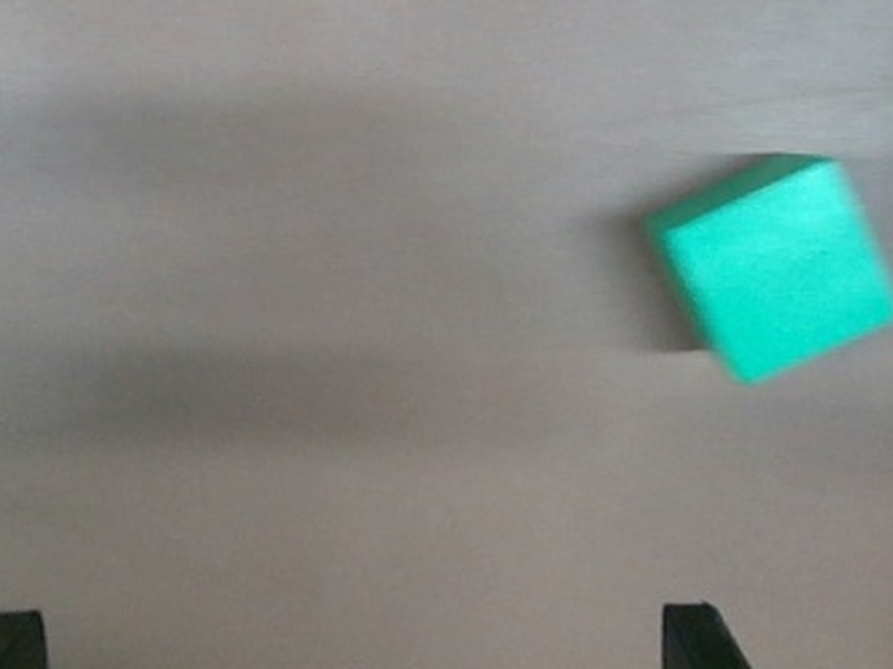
| Wrist image vertical direction from the tool axis for the green cube | up |
| lateral correction for the green cube | right |
| tool tip to the green cube along axis | 11.9 cm |
